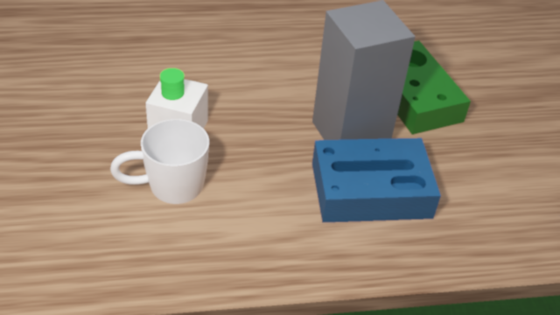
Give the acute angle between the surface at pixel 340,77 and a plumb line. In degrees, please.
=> 0°
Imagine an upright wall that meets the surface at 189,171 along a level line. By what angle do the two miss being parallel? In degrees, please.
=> 3°
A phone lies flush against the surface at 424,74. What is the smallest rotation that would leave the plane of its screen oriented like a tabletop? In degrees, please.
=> 0°
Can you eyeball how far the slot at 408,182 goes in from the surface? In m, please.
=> 0.013 m
